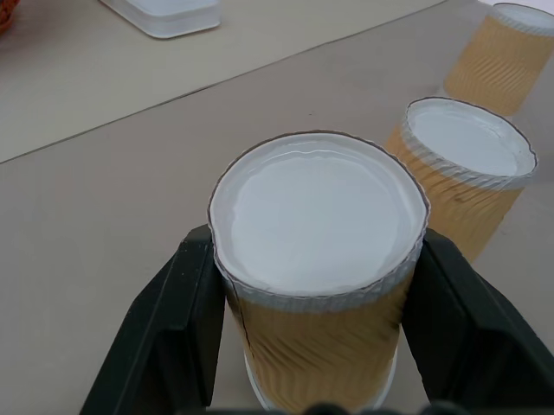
How far back is point (23,253) relative to point (222,182), as seen by the camera?
Options: 7.6 cm | 3.5 cm
Answer: 7.6 cm
please estimate depth for point (340,334)
Options: 4.1 cm | 12.4 cm | 7.1 cm | 2.3 cm
Answer: 7.1 cm
point (235,263) further than 10 cm from cam
Options: Yes | No
Answer: No
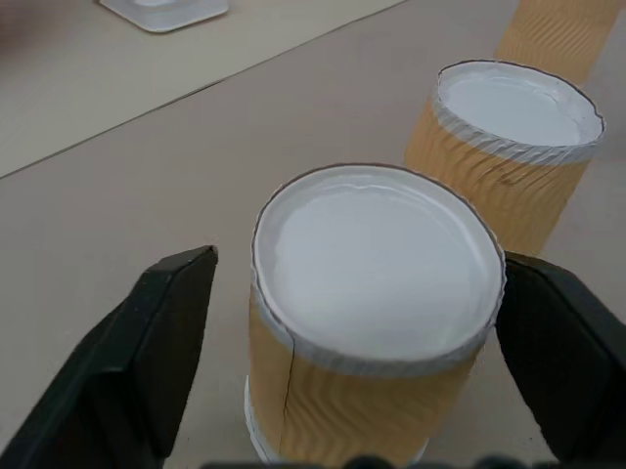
How far back is point (109,140) relative to point (98,342), as seen by the camera?
Options: 16.8 cm | 9.5 cm
Answer: 16.8 cm
please estimate depth for point (568,162)
Options: 25.0 cm | 11.7 cm
Answer: 11.7 cm
point (418,373) further than 4 cm from cam
Options: Yes | No
Answer: Yes
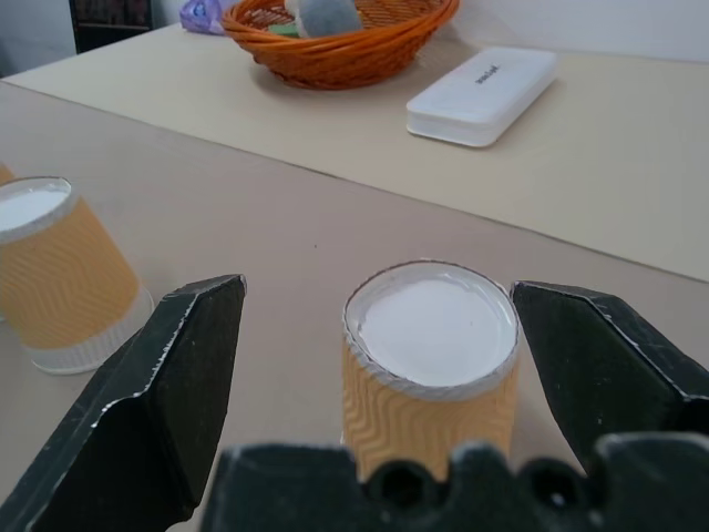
How far back is point (517,111) relative to point (104,337), as seen by the camera?
Options: 4.7 cm | 9.2 cm | 34.7 cm | 17.8 cm
Answer: 17.8 cm
please estimate depth for point (94,160)
Options: 27.3 cm | 66.6 cm | 42.6 cm | 103.9 cm
Answer: 42.6 cm
point (495,115) further than 60 cm from cam
Options: No | Yes
Answer: No
